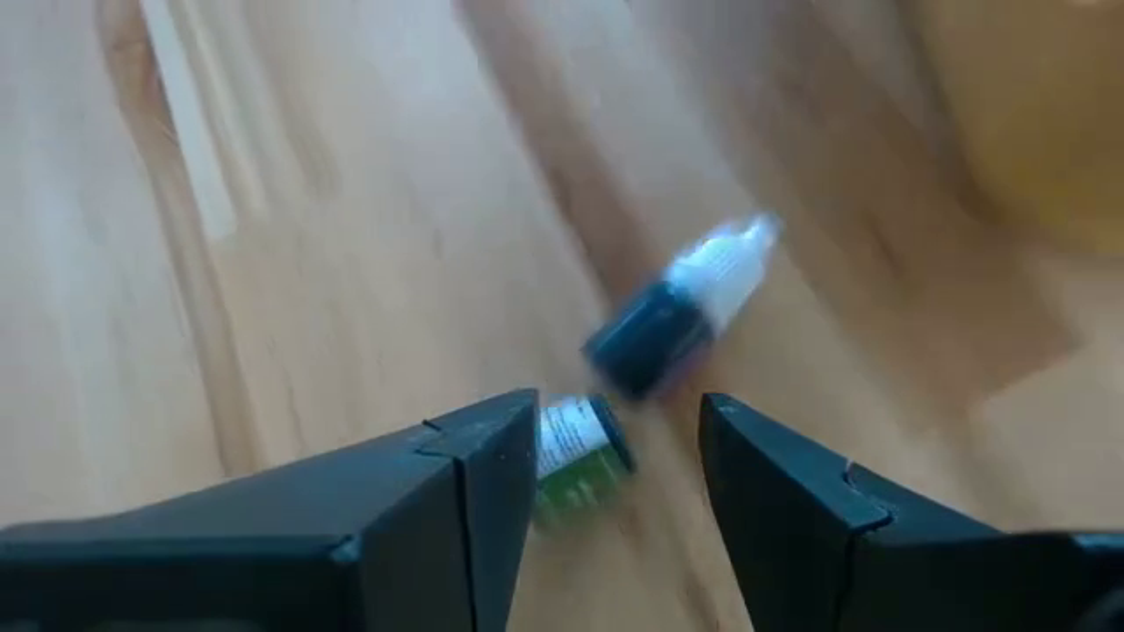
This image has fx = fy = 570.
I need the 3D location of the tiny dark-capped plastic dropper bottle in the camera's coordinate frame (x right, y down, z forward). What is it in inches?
[0.7, 0.1, 4.4]
